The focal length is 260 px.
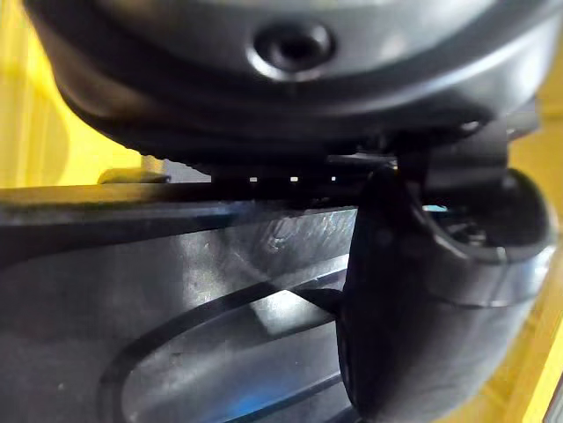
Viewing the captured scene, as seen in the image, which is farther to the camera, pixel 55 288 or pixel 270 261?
pixel 270 261

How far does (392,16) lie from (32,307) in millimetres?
88

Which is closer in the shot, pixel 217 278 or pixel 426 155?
pixel 426 155

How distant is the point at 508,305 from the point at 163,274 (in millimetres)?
76

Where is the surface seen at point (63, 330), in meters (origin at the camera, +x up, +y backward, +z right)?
(-0.025, -0.061, -0.054)

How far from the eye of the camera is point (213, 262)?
0.237 ft

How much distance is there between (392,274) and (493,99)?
38mm

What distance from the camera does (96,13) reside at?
3.8 cm

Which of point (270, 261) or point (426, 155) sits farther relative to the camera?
point (270, 261)

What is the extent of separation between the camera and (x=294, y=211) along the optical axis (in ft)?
0.257

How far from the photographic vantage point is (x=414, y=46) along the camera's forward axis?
0.041 meters

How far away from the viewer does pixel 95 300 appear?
6.2 cm

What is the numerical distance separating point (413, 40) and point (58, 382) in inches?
4.10

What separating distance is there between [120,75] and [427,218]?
2.35 inches

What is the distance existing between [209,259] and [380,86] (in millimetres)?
57

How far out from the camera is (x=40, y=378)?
0.061 m

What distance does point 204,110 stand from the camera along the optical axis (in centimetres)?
4.7

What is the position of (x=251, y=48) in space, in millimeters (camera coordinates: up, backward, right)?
(27, -40, -6)

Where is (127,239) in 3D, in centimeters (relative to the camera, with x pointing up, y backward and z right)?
(-0.3, -6.1, -3.8)

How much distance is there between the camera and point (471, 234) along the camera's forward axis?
0.050 m

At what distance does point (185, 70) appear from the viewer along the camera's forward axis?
4.3 cm
